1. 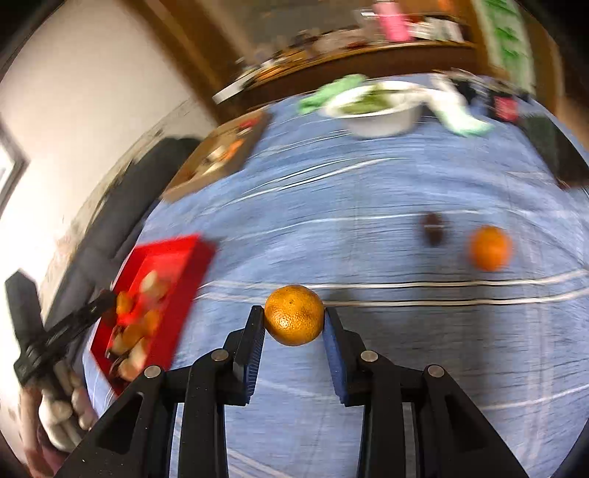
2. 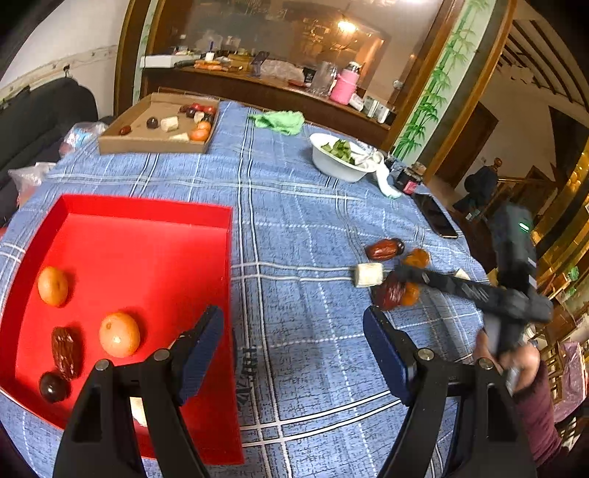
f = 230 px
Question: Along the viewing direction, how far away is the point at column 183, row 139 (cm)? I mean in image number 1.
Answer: around 115.8 centimeters

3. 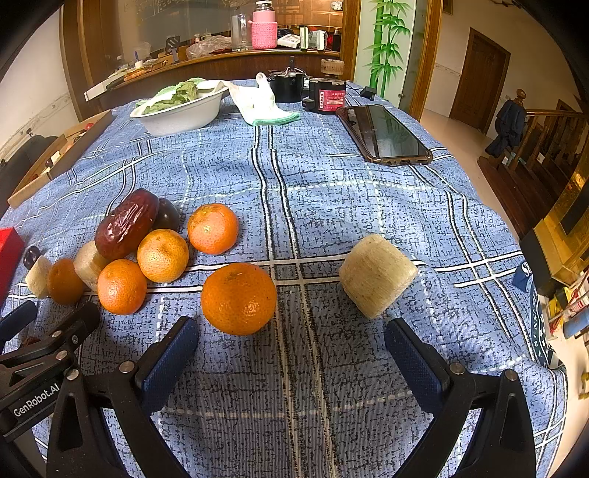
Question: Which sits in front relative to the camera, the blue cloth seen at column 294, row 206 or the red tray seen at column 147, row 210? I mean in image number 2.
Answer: the red tray

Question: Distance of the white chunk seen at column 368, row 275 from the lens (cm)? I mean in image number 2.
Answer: around 25.3 centimeters

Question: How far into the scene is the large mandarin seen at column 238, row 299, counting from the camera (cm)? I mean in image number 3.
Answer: around 9.3 centimeters

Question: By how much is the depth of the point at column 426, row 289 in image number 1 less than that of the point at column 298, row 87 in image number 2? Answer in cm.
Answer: 61.7 centimeters

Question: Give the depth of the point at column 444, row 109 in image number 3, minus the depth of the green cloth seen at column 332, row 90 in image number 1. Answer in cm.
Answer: 210.3 centimeters

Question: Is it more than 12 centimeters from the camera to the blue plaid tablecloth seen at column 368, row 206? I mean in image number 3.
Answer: yes

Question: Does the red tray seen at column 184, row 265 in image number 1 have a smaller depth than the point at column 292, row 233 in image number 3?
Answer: no

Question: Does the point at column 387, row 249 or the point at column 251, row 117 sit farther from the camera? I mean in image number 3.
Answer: the point at column 251, row 117

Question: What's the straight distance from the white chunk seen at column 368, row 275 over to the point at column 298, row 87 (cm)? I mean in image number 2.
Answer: around 85.4 centimeters

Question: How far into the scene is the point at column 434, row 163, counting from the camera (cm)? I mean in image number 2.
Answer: around 84.1 centimeters

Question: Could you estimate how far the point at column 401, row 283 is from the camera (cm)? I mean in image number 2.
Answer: around 23.1 centimeters

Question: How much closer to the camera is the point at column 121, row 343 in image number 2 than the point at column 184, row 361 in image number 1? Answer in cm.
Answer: 8.8 centimeters

